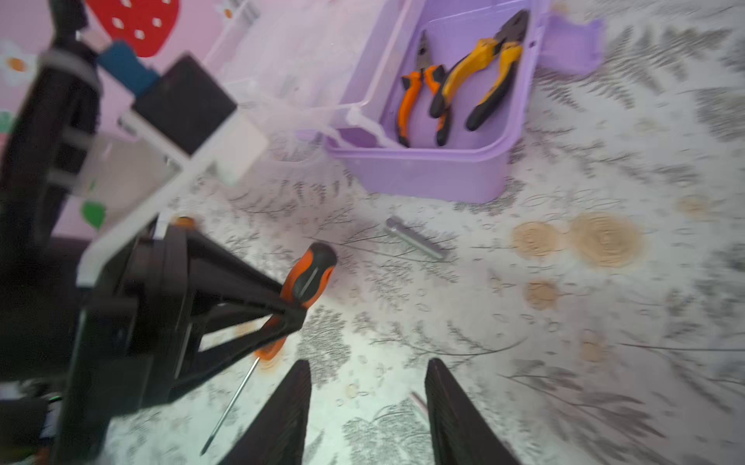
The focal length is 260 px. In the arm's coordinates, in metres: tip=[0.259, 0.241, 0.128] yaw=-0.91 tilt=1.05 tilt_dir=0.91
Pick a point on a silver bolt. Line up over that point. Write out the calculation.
Silver bolt: at (415, 239)
Spot straight below the gripper: (431, 382)
Offset right in the image ≈ 0.002 m
Offset up in the image ≈ 0.102 m
Image right, in the arm's axes = (cos(yaw), sin(yaw)) = (cos(-0.91), sin(-0.91)) = (0.614, -0.790)
Image up, in the arm's axes = (-sin(yaw), cos(yaw)) = (0.790, 0.614)
Move = offset right × image right + offset up × image up = 0.002 × (0.614, -0.790) + 0.102 × (0.790, 0.614) = (0.082, 0.061) m
Target = tip + move = (0.259, 0.241) + (0.082, 0.061) = (0.341, 0.302) m
Length of the move = √(0.082² + 0.061²) = 0.102 m
Lined up to begin with (within 0.02 m)? 0.102 ≥ 0.02, so no
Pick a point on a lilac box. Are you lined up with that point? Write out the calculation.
Lilac box: at (435, 177)
Spot straight below the gripper: (431, 382)
Offset right in the image ≈ 0.030 m
Offset up in the image ≈ 0.127 m
Image right, in the arm's axes = (cos(yaw), sin(yaw)) = (cos(-0.91), sin(-0.91)) = (0.614, -0.790)
Image up, in the arm's axes = (-sin(yaw), cos(yaw)) = (0.790, 0.614)
Move = offset right × image right + offset up × image up = 0.030 × (0.614, -0.790) + 0.127 × (0.790, 0.614) = (0.119, 0.054) m
Target = tip + move = (0.259, 0.241) + (0.119, 0.054) = (0.378, 0.295) m
Length of the move = √(0.119² + 0.054²) = 0.131 m
Lined up (within 0.02 m)? 0.131 ≥ 0.02, so no
